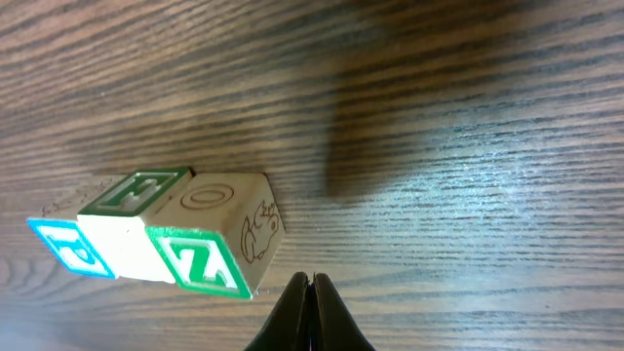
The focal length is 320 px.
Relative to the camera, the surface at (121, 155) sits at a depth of 0.127 meters.
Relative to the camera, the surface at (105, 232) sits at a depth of 0.105 meters.
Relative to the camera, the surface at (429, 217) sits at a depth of 0.100 meters.
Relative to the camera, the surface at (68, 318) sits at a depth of 0.257 meters.
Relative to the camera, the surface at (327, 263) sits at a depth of 0.126 meters.
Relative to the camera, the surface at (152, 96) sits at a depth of 0.106 meters.
